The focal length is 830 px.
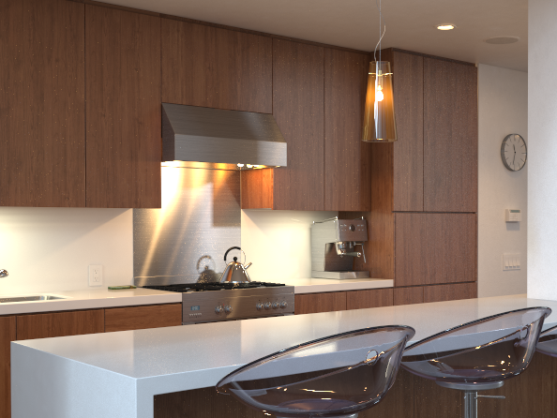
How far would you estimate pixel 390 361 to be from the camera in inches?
79.3

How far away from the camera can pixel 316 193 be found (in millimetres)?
5696

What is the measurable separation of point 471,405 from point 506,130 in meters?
4.44

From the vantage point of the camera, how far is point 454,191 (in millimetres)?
6198

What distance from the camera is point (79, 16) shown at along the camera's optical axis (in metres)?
4.71

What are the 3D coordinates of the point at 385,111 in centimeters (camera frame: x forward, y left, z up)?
(336, -44, 39)

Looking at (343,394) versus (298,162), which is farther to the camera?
(298,162)

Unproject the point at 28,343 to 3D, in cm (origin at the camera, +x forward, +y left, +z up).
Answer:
(283, 82, -45)

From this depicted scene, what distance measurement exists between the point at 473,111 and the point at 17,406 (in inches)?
176

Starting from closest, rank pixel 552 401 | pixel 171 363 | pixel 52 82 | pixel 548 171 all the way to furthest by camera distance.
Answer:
1. pixel 171 363
2. pixel 552 401
3. pixel 548 171
4. pixel 52 82

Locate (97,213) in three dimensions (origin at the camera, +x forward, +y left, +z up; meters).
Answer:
(5.15, 1.09, -0.03)

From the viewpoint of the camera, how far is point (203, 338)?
2890mm

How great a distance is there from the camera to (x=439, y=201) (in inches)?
240

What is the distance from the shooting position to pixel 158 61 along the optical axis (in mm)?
4994

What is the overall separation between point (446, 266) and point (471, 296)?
373 millimetres

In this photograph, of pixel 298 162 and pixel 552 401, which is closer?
pixel 552 401

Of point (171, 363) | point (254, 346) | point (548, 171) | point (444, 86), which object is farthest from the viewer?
point (444, 86)

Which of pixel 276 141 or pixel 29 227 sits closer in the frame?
pixel 29 227

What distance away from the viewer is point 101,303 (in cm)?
451

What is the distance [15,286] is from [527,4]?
331 centimetres

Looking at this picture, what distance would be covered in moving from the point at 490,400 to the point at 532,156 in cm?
145

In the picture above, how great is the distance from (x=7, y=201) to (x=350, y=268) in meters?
2.59

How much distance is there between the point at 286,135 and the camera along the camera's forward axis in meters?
5.55
